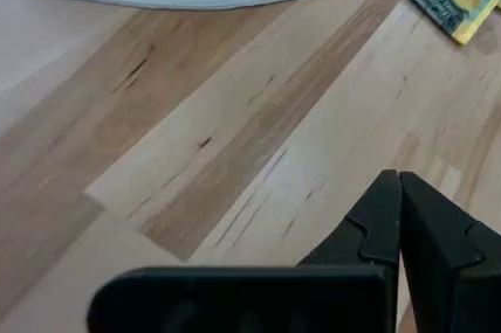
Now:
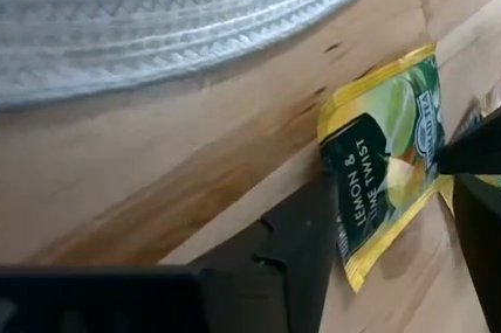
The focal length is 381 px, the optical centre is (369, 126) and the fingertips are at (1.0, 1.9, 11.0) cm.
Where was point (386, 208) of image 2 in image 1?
[461, 11]
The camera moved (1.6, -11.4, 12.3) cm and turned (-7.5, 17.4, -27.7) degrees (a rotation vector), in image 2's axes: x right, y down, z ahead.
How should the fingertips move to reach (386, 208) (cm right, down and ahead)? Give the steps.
Match in image 1: (461, 11)
Lens distortion: small
With the camera's turn undone = (461, 11) rotated by (7.5, -17.4, 27.7) degrees = (403, -8)
Parallax in y = -8 - 208 = -216 px
Pixels from centre = -8 - 126 = -134 px
Depth = (focal length × move down - pixels from centre × move ahead) / parallax = (381 × (-11.4) - (-134) × 12.3) / (-216) = (-4343.4 - (-1648.2)) / (-216) = -2695.2 / (-216) = 12.5 cm
Right of the camera = (x - centre x) × depth / focal length = (386 - 369) × 12.5 / 381 = 0.6 cm
Down from the camera = (y - centre y) × depth / focal length = (208 - 126) × 12.5 / 381 = 2.7 cm
From the fingertips = (right, down, depth) - fingertips = (0.6, 2.7, 12.5) - (1.0, 1.9, 11.0) = (-0.4, 0.8, 1.5) cm
Would closing now pinch that exact spot? maybe
